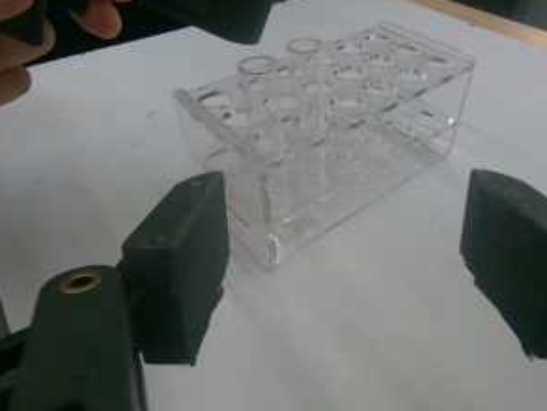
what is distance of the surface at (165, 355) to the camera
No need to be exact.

approximately 3 inches

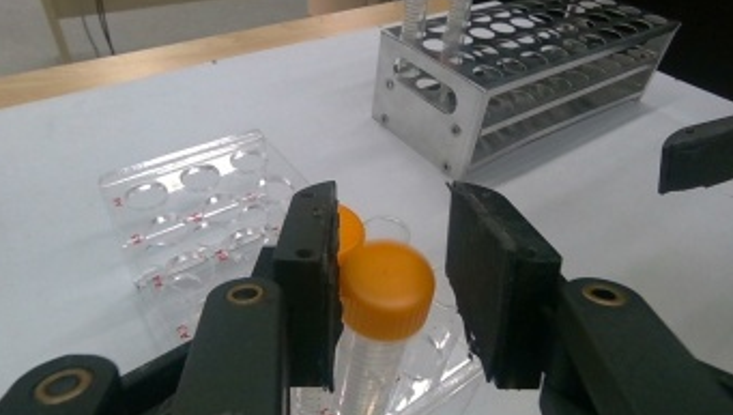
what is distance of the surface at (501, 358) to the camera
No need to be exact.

approximately 3 inches

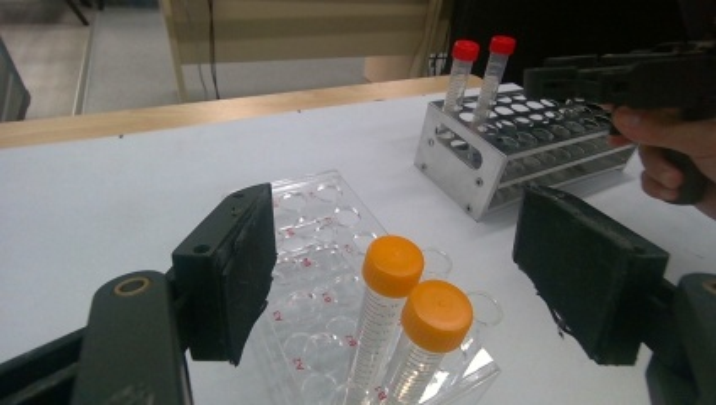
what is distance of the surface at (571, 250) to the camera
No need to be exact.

approximately 3 inches

